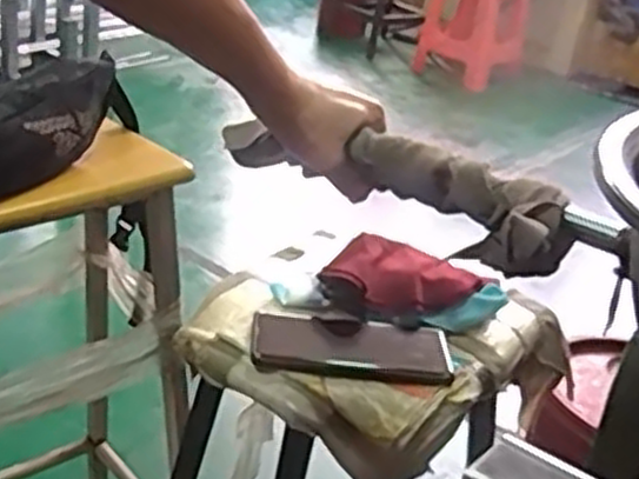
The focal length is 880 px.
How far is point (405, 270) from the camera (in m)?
0.777
